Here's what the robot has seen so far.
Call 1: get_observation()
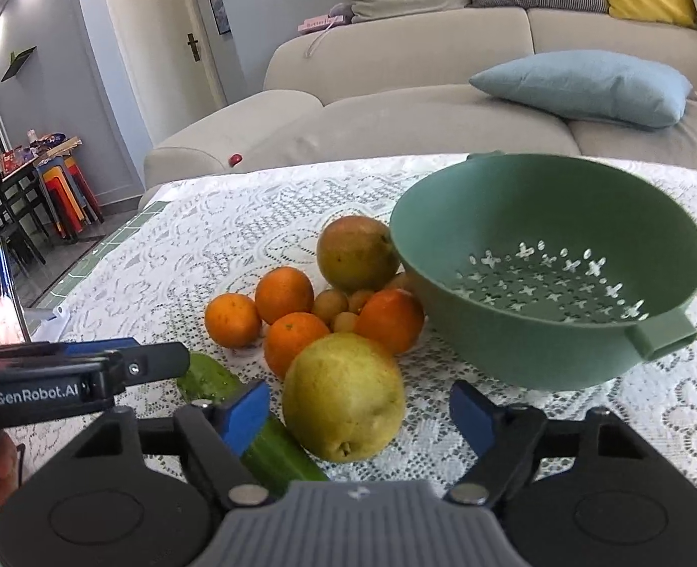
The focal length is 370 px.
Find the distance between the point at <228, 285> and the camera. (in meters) 0.368
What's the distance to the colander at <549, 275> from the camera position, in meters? 0.270
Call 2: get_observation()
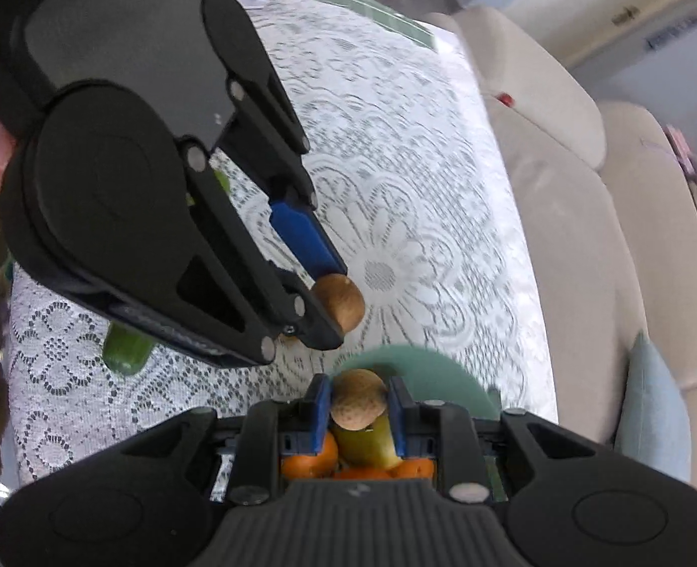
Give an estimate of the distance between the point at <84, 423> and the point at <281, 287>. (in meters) 0.193
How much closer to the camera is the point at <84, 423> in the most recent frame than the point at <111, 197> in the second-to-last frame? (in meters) 2.145
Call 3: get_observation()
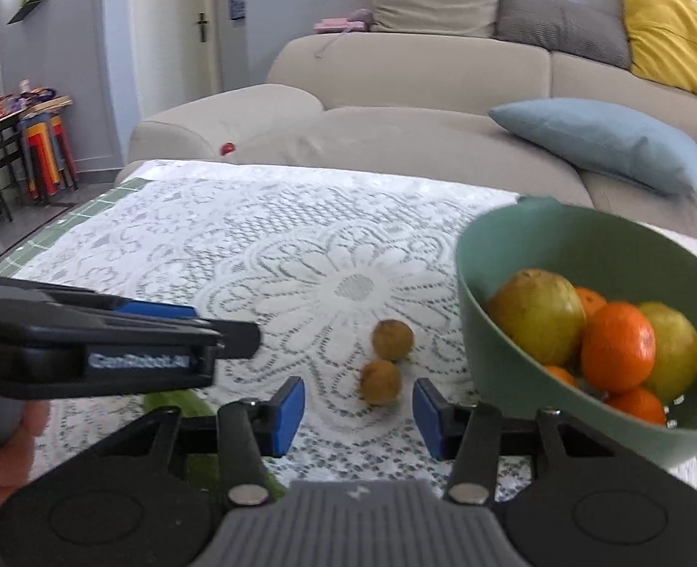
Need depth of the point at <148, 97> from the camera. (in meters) 2.067
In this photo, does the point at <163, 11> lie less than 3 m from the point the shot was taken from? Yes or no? yes
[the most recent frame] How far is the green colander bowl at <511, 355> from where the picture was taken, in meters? 0.127
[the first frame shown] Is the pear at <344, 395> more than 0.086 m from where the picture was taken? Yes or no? yes
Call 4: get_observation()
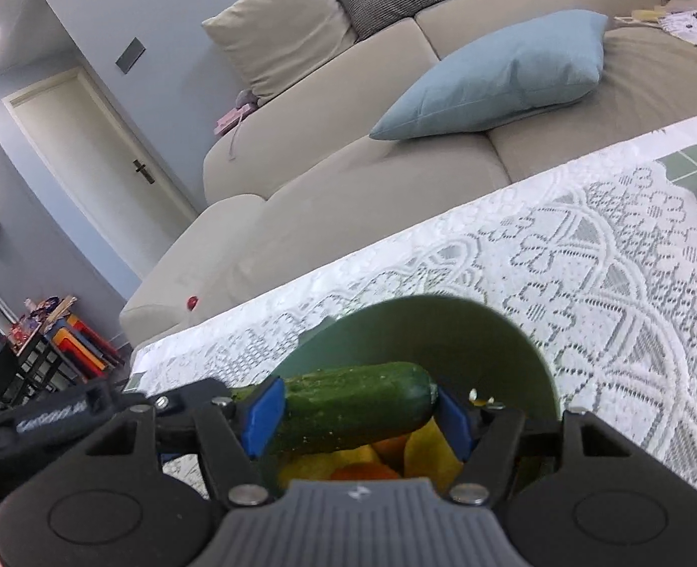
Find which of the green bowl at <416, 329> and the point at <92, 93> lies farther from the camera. point at <92, 93>
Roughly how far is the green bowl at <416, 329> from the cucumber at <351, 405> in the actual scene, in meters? 0.105
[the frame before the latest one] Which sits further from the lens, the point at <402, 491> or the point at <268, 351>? point at <268, 351>
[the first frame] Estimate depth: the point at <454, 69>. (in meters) 1.038
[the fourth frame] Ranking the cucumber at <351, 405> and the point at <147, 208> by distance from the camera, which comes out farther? point at <147, 208>
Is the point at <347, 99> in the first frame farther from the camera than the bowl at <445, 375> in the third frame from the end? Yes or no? yes
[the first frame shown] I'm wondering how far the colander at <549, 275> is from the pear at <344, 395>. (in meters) 0.202
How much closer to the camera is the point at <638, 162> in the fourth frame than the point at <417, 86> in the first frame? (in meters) 0.806
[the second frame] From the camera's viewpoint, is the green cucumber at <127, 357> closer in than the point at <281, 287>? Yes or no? no
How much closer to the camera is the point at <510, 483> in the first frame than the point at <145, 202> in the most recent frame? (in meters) 2.583
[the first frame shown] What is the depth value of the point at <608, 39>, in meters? 0.793
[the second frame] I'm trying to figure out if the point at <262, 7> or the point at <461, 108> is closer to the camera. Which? point at <262, 7>
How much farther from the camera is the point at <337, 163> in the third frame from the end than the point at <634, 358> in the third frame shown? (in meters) 0.234
